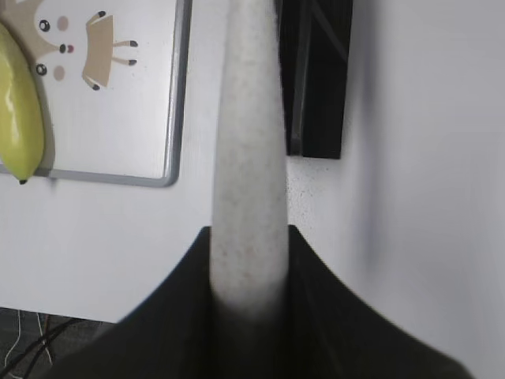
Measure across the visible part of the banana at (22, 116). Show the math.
Actual size ~ 10.8 cm
Opposite edges: (22, 53), (22, 183)
Apparent size = 183 - 53 = 130 px
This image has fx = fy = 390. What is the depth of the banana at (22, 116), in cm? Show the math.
Distance from the camera = focal length * actual size / apparent size = 390 * 10.8 / 130 = 32.4 cm
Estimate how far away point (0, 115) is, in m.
0.310
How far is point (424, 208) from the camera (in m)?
0.306
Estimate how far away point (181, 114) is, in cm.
32.8
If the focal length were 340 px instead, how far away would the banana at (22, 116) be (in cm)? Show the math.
Distance from the camera = focal length * actual size / apparent size = 340 * 10.8 / 130 = 28.2 cm
